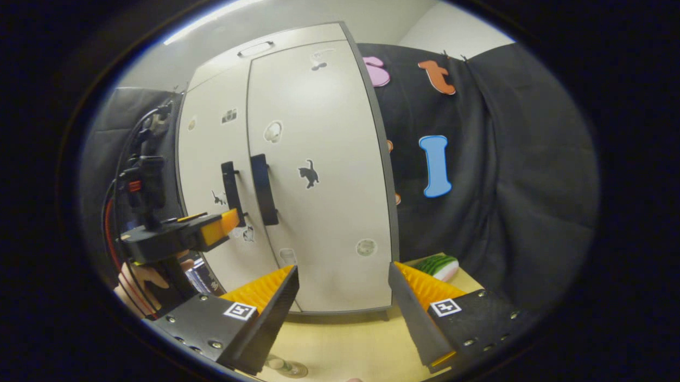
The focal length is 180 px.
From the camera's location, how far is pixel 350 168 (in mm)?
304

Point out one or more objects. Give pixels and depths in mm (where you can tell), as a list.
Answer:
- watermelon-slice toy [436, 265]: 467 mm
- pale wooden table [345, 348]
- clear bottle [284, 366]

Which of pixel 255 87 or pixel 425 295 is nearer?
pixel 425 295

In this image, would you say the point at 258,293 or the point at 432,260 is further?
the point at 432,260

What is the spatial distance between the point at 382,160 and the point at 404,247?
2.038 feet

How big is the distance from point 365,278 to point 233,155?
16.14 inches

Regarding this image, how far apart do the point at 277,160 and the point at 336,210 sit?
0.154 meters

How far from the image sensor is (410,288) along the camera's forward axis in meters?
0.092

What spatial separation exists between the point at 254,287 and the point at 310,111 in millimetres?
316

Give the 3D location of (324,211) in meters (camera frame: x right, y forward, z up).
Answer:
(-0.029, 0.316, -0.043)

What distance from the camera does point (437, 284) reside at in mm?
91

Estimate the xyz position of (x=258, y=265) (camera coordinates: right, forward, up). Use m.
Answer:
(-0.186, 0.329, -0.190)

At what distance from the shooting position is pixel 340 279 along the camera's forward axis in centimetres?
33.5

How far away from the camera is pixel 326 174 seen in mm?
307

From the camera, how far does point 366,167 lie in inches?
11.91

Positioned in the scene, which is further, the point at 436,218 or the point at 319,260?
the point at 436,218

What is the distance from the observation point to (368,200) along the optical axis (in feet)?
1.017

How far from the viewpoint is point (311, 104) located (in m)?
0.290
